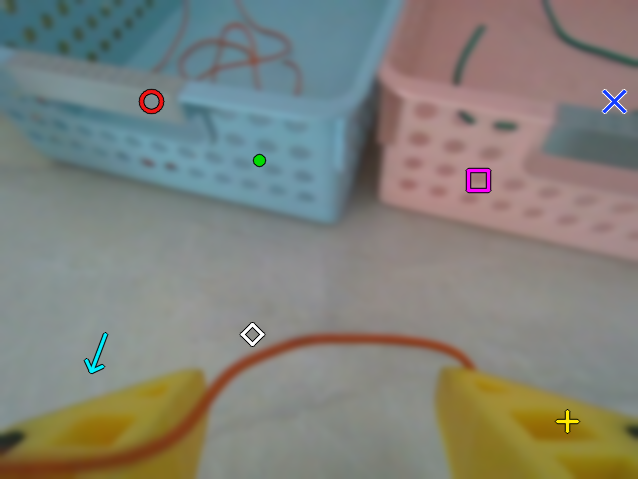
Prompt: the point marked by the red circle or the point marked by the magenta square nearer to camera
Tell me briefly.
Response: Going with the point marked by the red circle.

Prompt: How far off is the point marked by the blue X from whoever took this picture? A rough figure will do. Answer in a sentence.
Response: It's roughly 247mm from the lens.

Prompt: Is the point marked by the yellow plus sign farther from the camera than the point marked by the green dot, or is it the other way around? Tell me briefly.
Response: The point marked by the green dot.

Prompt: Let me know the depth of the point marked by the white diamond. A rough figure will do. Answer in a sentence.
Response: I'd estimate 177mm.

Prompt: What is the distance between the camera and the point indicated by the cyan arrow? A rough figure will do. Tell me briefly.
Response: About 171mm.

